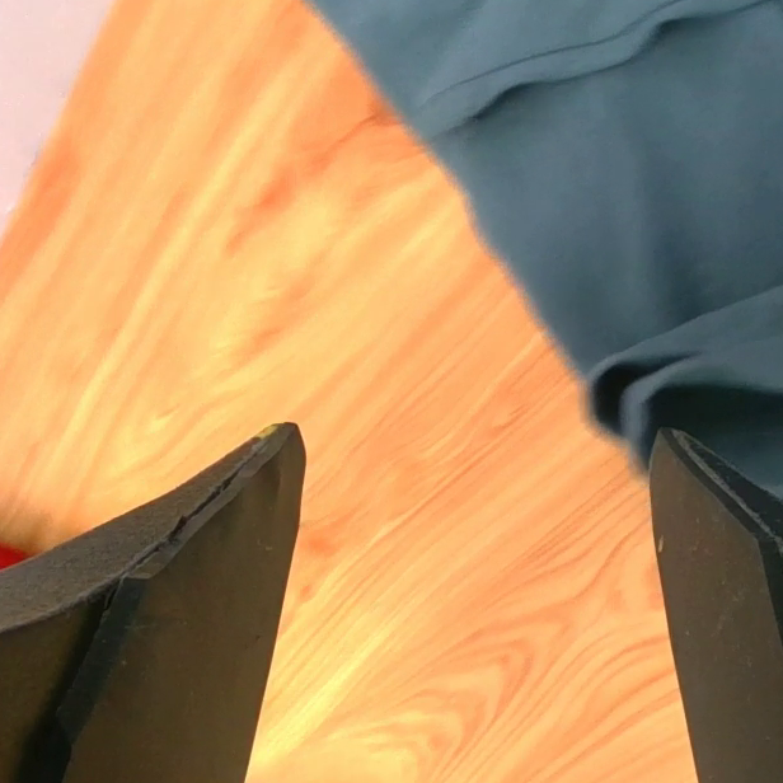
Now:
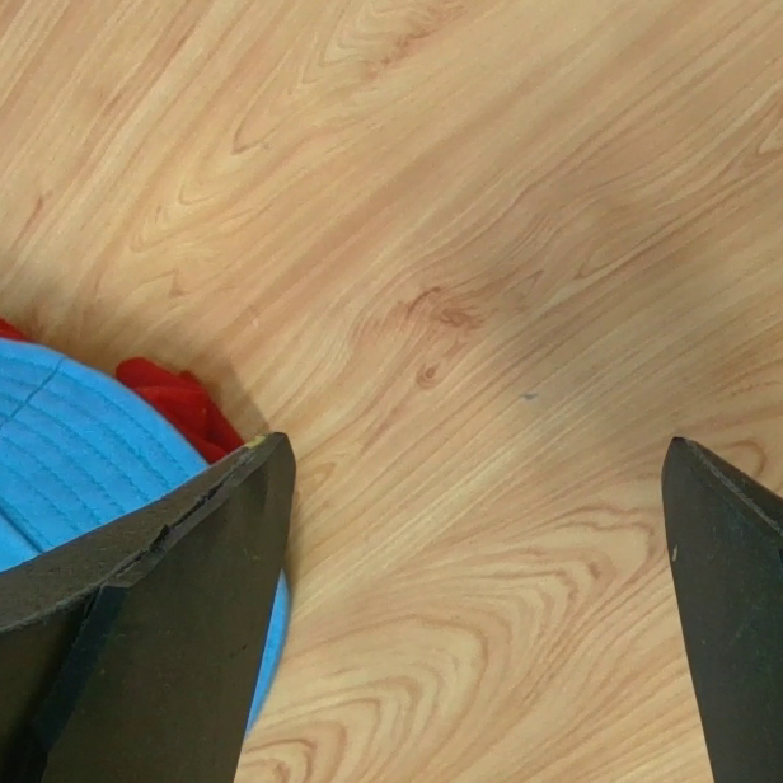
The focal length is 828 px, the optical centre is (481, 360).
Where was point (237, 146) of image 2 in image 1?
[160, 412]
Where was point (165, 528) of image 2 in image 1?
on the gripper
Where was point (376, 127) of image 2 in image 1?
[251, 400]
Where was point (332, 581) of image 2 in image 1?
[261, 753]
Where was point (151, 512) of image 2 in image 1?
on the gripper
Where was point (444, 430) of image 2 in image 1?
[321, 632]
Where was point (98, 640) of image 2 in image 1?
on the gripper
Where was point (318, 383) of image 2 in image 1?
hidden
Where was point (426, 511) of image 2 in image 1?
[317, 696]
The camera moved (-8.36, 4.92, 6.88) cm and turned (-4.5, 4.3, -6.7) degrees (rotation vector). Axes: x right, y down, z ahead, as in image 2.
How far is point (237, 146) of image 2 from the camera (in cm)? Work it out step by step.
Match in image 1: (160, 412)
Lens distortion: small
Without the rotation = (160, 412) rotated by (4.5, -4.3, 6.7) degrees = (86, 305)
Disparity in y = 305 - 146 = 159 px
Pixels from centre = 305 - 360 = -55 px
Depth = (focal length * move down - pixels from centre * move ahead) / disparity = (828 * 4.92 - (-55) * 6.88) / 159 = (4073.76 - (-378.4)) / 159 = 4452.16 / 159 = 28.0 cm
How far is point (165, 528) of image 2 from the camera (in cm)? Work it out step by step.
Match in image 1: it moves with the camera, so can't triangulate
Depth by eye ≈ 9.9 cm
